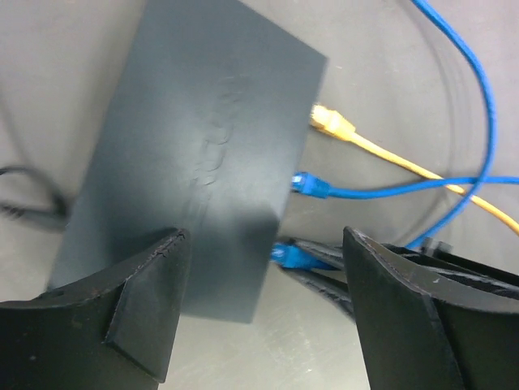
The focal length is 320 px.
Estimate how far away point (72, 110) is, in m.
0.149
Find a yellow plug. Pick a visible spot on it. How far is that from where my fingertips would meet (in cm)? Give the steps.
Where the fingertips would meet: pixel (265, 236), depth: about 14.9 cm
Yellow plug: pixel (327, 121), depth: about 19.9 cm
Ahead = object depth - fingertip depth = 19.9 - 14.9 = 5.0 cm
Right of the fingertips: about 3.9 cm
Down from the fingertips: about -6.6 cm
Straight-line distance = sqrt(ahead^2 + right^2 + down^2) = sqrt(5.0^2 + 3.9^2 + (-6.6)^2) = 9.2 cm
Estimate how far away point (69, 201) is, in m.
0.151
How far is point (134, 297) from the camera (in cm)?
8.9
